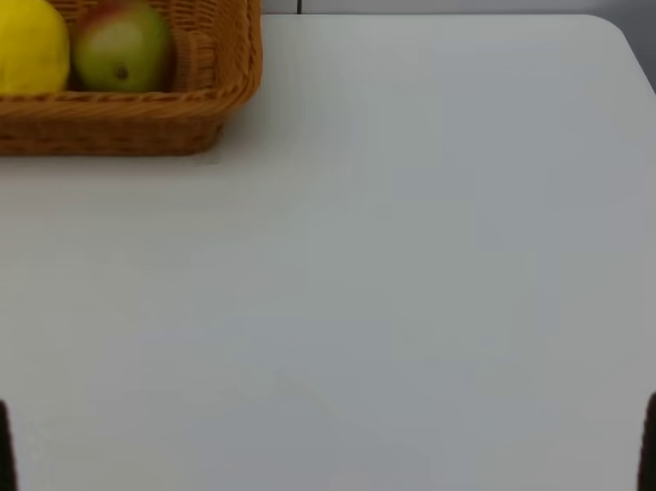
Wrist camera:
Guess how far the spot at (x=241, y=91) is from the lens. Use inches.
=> 20.2
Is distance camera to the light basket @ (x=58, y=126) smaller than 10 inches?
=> No.
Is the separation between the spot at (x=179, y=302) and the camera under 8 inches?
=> No.
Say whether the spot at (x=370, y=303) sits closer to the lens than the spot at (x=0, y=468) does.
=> No.
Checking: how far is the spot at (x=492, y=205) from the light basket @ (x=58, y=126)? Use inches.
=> 11.5
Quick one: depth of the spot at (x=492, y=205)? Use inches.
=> 21.1
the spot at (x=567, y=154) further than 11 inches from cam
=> Yes.
